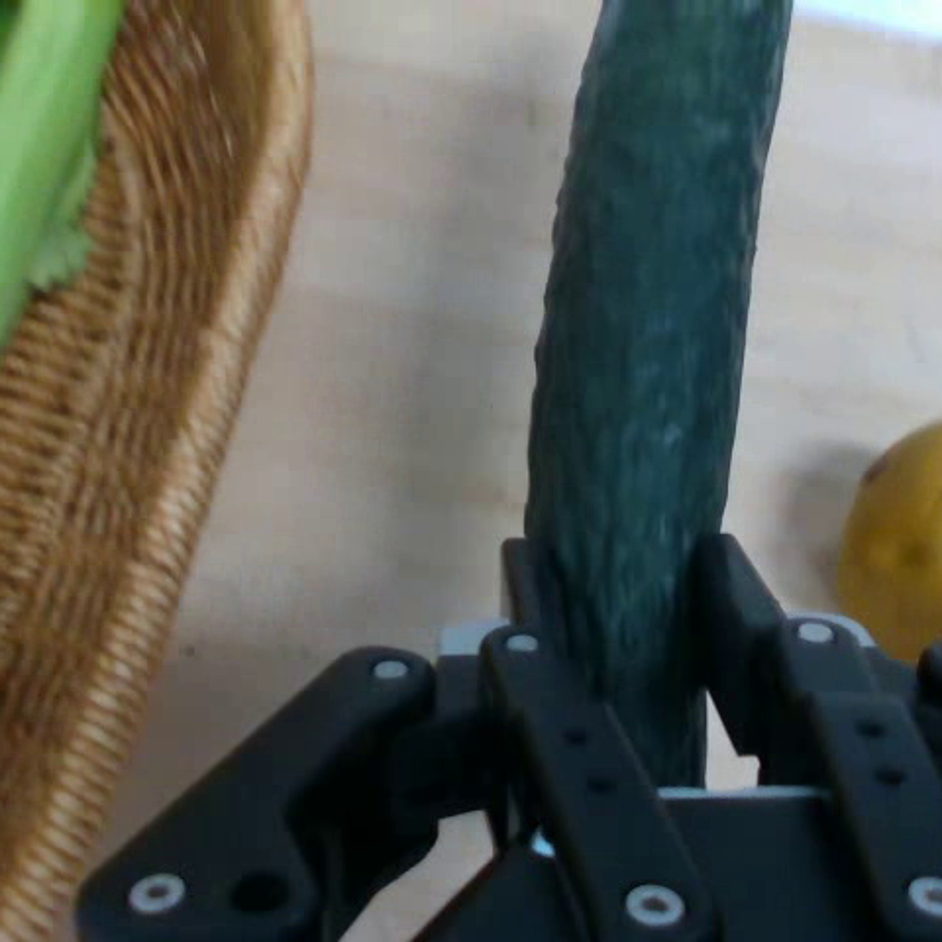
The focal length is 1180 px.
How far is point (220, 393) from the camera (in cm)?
21.5
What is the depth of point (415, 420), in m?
0.301
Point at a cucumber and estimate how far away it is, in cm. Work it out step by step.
Location: (658, 205)
Edges: (538, 371), (739, 394)
Size in the image = sqrt((739 - 538)**2 + (394 - 371)**2) = 202 px
Physical size ~ 3.2 cm
Depth = focal length * physical size / size in the image = 1180 * 3.2 / 202 = 18.7 cm
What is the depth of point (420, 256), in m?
0.318
